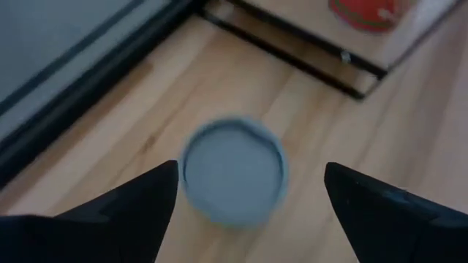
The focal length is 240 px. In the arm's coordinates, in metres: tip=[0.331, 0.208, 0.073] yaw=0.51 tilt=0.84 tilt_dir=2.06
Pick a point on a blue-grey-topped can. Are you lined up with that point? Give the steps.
Blue-grey-topped can: pixel (232, 164)
Spot straight below the gripper: (252, 190)
Offset right in the image ≈ -0.012 m
Offset up in the image ≈ 0.016 m
Image right, in the arm's axes = (cos(yaw), sin(yaw)) = (cos(0.51), sin(0.51)) = (0.873, 0.488)
Image up, in the arm's axes = (-sin(yaw), cos(yaw)) = (-0.488, 0.873)
Move = offset right × image right + offset up × image up = -0.012 × (0.873, 0.488) + 0.016 × (-0.488, 0.873) = (-0.018, 0.008) m
Target = tip + move = (0.331, 0.208) + (-0.018, 0.008) = (0.313, 0.216) m
Distance to move = √((-0.018)² + 0.008²) = 0.01970 m
Lined up (within 0.02 m)? 0.01970 < 0.02, so yes
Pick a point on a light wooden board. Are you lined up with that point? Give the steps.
Light wooden board: pixel (207, 77)
Spot straight below the gripper: (252, 190)
Offset right in the image ≈ -0.036 m
Offset up in the image ≈ 0.122 m
Image right, in the arm's axes = (cos(yaw), sin(yaw)) = (cos(0.51), sin(0.51)) = (0.873, 0.488)
Image up, in the arm's axes = (-sin(yaw), cos(yaw)) = (-0.488, 0.873)
Move = offset right × image right + offset up × image up = -0.036 × (0.873, 0.488) + 0.122 × (-0.488, 0.873) = (-0.091, 0.089) m
Target = tip + move = (0.331, 0.208) + (-0.091, 0.089) = (0.240, 0.297) m
Distance to move = √((-0.091)² + 0.089²) = 0.127 m
Lined up (within 0.02 m)? 0.127 ≥ 0.02, so no
